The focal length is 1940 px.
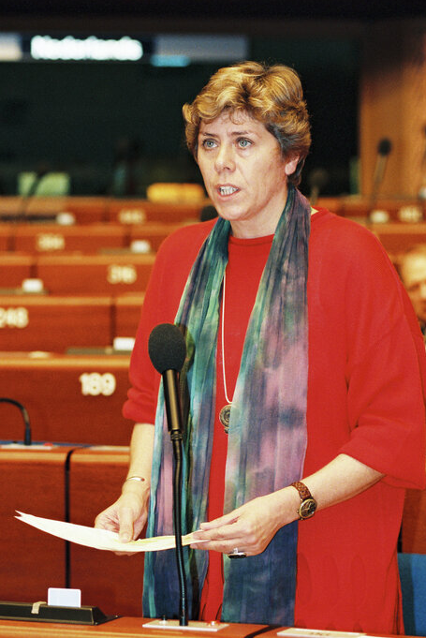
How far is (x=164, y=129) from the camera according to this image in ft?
62.3

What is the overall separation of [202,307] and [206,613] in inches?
17.9

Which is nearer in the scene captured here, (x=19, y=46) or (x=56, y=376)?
(x=56, y=376)

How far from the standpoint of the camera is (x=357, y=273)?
268 centimetres

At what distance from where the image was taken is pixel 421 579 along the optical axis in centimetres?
388

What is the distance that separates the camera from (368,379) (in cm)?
263

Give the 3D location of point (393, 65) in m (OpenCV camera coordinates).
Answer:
(1.58, -2.22, 16.96)

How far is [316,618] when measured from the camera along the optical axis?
2.69m

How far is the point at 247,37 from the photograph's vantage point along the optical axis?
18.1m

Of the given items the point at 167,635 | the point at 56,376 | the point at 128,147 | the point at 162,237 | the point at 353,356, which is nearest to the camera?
the point at 167,635

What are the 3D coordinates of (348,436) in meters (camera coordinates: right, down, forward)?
(0.19, 0.16, 2.72)

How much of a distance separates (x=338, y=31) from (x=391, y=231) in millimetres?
7673

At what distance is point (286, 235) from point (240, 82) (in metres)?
0.23

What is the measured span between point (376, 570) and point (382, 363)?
29 cm

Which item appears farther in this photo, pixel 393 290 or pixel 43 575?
pixel 43 575

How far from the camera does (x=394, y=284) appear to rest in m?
2.72

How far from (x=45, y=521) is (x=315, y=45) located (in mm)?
16099

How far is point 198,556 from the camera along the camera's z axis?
2.77 metres

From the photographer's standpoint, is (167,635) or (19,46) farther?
(19,46)

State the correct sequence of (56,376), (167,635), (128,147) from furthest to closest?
(128,147)
(56,376)
(167,635)

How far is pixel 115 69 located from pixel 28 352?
12331 mm

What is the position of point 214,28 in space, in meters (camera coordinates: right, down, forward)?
(0.02, -2.60, 17.39)

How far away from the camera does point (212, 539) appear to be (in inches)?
95.0
